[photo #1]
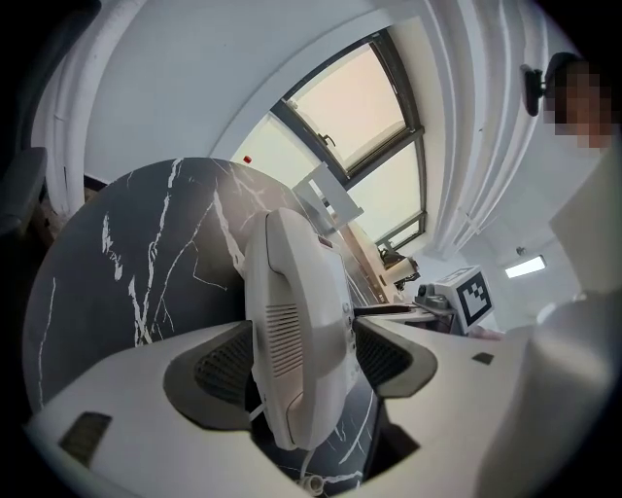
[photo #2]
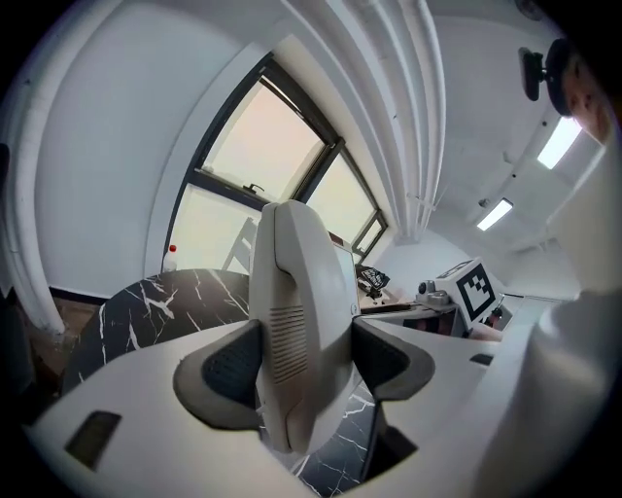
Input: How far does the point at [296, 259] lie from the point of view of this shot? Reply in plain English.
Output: The image puts the point at [296, 259] at a depth of 102mm.
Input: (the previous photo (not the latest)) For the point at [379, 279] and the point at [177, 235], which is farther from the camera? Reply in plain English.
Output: Between the point at [379, 279] and the point at [177, 235], the greater distance from the camera belongs to the point at [379, 279].
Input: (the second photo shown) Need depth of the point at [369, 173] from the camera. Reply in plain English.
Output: Seen from the camera, the point at [369, 173] lies at a depth of 1518mm.
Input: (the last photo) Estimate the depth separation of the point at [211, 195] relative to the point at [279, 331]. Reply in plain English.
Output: Seen from the camera, the point at [211, 195] lies further off than the point at [279, 331] by about 774mm.
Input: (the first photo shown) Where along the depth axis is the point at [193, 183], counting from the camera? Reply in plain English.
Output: From the lens, the point at [193, 183] is about 166mm away.
